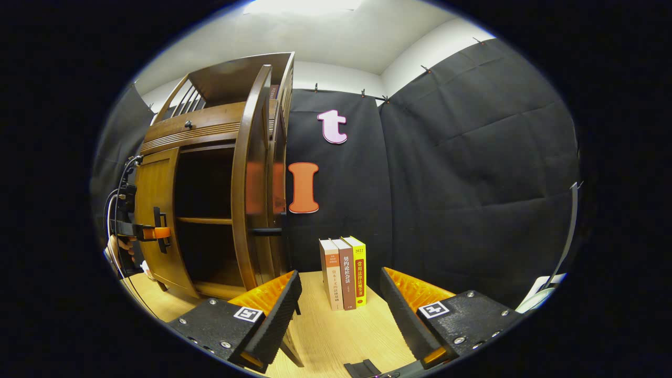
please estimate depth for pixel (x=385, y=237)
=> It's roughly 105.1 centimetres from the lens.
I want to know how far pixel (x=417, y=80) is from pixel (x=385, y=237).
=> Straight line: 127.4 centimetres.
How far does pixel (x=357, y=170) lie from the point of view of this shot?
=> 107.1 centimetres.
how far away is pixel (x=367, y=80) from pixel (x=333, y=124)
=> About 174.9 centimetres apart.
